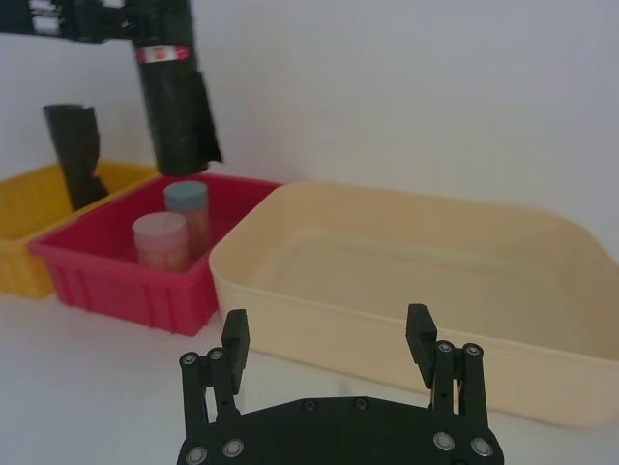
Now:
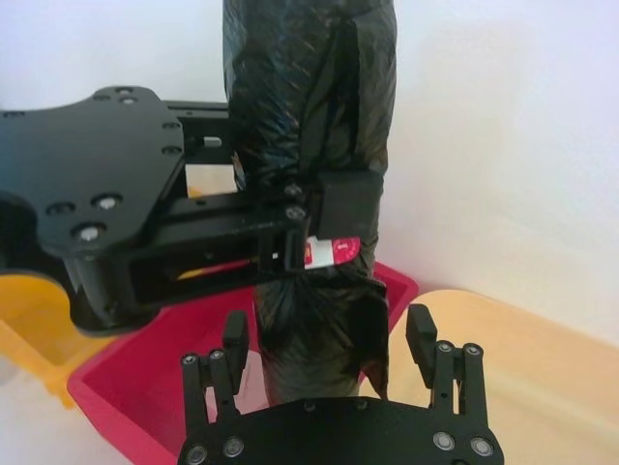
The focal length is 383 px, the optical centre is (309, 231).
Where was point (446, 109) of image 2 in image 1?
[275, 57]
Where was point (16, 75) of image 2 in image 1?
out of view
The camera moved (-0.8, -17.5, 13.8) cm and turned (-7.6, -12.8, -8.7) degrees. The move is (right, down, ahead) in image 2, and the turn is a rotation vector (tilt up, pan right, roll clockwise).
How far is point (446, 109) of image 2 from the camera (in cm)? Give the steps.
Match in image 1: (275, 57)
Lens distortion: small
With the camera's turn undone = (275, 57) rotated by (7.6, 12.8, 8.7) degrees = (395, -8)
Disparity in y = -8 − 109 = -117 px
Pixels from centre = -8 − 231 = -239 px
Depth = (focal length × move down − pixels from centre × move ahead) / disparity = (383 × (-17.5) − (-239) × 13.8) / (-117) = (-6702.5 − (-3298.2)) / (-117) = -3404.3 / (-117) = 29.1 cm
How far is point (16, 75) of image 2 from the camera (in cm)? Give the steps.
Match in image 1: out of view, so can't triangulate
Depth by eye ≈ 58.2 cm
